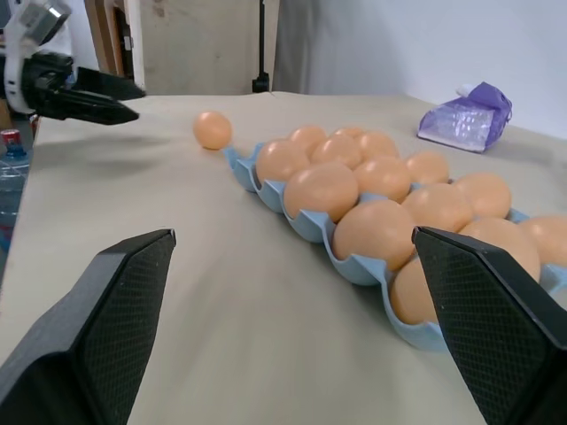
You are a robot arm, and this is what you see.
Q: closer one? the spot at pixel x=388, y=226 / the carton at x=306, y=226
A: spot at pixel x=388, y=226
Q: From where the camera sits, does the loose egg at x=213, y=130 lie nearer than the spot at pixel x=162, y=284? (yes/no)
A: No
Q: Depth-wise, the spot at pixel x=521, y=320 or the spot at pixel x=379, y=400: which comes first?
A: spot at pixel x=521, y=320
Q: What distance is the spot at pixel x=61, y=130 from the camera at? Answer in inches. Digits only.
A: 16.6
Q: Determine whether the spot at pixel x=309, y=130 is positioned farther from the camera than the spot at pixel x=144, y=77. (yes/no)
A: No
